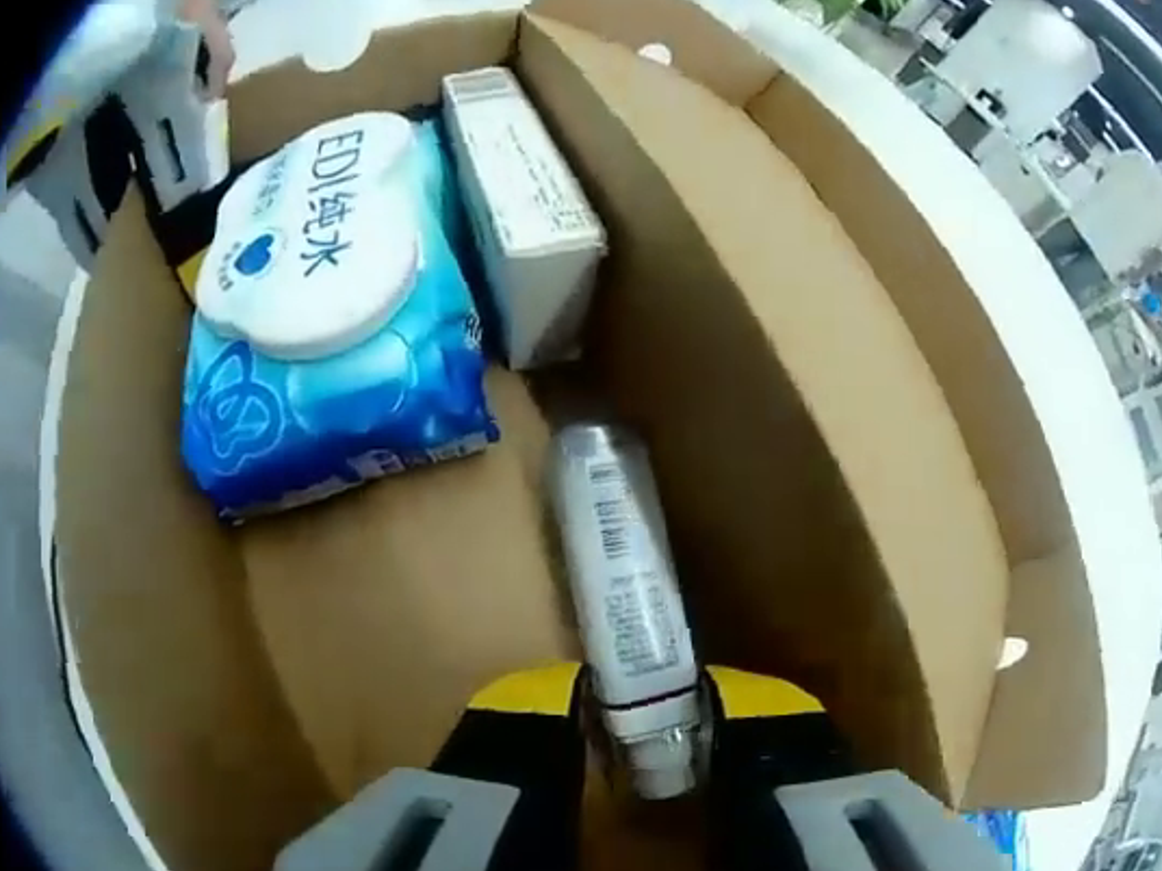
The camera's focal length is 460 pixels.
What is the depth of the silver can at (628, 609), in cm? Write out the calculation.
Real size ≈ 2.5 cm
Opposite edges: (576, 622), (682, 596)
Size in pixels = √((682 − 576)² + (622 − 596)²) = 109 px
Distance from the camera = focal length × real size / size in pixels = 460 × 2.5 / 109 = 10.6 cm
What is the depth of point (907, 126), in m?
0.45
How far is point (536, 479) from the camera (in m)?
0.15
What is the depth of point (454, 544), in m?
0.13
